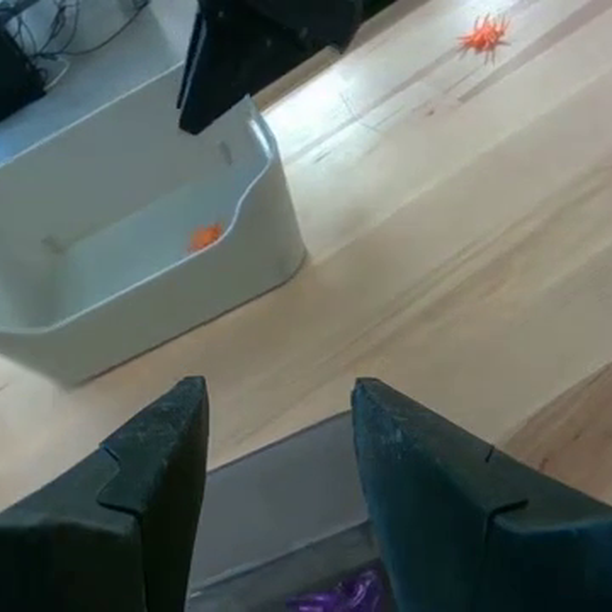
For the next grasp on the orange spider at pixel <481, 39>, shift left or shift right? right
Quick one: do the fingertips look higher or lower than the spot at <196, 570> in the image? higher
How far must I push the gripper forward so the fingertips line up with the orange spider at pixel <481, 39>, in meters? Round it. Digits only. 0.32
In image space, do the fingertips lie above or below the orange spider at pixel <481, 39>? below
